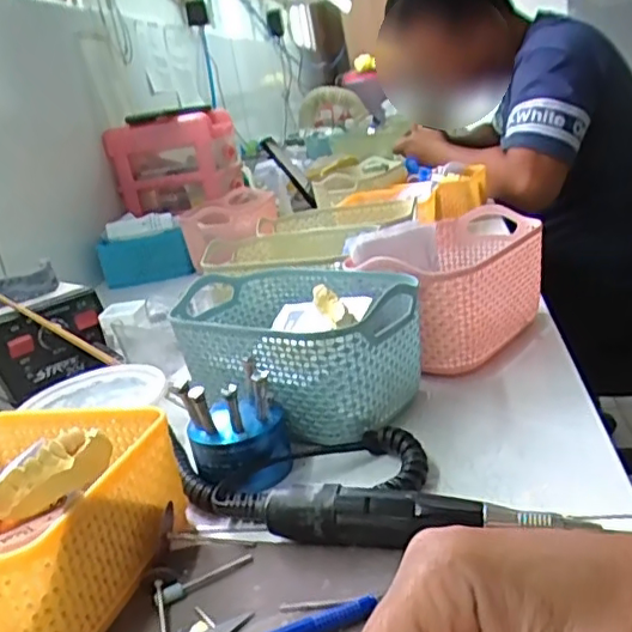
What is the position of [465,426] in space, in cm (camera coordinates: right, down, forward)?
(9.5, 7.0, 42.8)

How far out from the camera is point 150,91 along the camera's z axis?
1.333m

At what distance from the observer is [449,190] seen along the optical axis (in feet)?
3.267

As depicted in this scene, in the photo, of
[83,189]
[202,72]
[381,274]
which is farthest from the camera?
[202,72]

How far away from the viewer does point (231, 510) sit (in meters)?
0.350

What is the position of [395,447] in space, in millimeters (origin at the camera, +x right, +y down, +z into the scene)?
(47, 77, 394)

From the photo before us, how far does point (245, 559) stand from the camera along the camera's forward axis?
0.332 meters

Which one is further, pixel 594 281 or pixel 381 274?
pixel 594 281

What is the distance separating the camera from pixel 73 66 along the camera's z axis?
1086 mm

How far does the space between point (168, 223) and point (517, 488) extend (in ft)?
2.295

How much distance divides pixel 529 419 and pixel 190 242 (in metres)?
0.624

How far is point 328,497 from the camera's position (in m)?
0.335

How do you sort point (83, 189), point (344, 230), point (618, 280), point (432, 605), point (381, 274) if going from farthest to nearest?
point (618, 280), point (83, 189), point (344, 230), point (381, 274), point (432, 605)

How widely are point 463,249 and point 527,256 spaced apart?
109mm

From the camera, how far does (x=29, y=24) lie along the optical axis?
3.497 ft

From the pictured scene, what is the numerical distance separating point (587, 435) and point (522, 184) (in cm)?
87.6

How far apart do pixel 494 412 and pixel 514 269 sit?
0.415 ft

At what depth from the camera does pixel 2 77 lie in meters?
1.080

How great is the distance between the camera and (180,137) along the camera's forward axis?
1.114m

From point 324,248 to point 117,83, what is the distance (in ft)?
2.374

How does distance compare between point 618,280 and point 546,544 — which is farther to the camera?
point 618,280

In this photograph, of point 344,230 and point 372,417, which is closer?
point 372,417

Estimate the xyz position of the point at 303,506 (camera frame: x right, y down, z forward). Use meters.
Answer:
(-0.006, 0.094, 0.332)
